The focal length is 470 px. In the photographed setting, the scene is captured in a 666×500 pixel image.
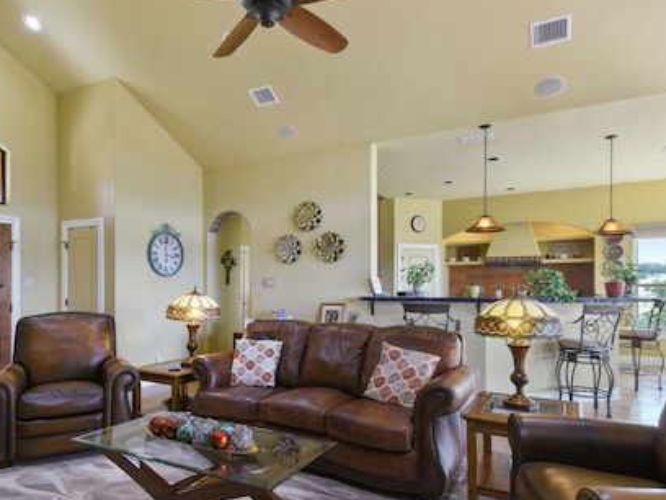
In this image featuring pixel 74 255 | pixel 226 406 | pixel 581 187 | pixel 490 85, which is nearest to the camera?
pixel 226 406

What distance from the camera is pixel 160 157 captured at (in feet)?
20.9

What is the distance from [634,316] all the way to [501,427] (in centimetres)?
631

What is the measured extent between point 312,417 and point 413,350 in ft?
2.87

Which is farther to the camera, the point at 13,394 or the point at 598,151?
the point at 598,151

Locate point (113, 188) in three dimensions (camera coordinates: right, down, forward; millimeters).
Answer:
(-2738, -753, 5643)

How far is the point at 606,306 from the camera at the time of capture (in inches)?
192

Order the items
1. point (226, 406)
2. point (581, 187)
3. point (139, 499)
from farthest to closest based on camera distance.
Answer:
point (581, 187)
point (226, 406)
point (139, 499)

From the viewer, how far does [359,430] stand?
2771mm

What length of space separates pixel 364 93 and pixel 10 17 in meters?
4.08

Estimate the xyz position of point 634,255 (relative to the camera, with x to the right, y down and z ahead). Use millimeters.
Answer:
(4855, 119, 7971)

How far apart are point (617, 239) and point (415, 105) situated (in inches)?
196

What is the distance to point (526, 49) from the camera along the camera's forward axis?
4507mm

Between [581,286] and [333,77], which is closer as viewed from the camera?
[333,77]

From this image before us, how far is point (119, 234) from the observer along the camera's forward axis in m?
5.68

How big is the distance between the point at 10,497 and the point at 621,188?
8.99 metres

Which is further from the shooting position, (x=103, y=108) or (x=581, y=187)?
(x=581, y=187)

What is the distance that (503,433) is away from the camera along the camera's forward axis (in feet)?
8.27

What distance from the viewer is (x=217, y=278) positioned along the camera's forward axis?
736 centimetres

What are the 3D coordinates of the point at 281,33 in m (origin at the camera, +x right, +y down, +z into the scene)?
(-0.53, -2.12, 4.71)

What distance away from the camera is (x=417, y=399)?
2712mm

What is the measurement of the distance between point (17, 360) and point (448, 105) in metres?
4.82

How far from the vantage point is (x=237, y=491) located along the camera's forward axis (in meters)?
1.87
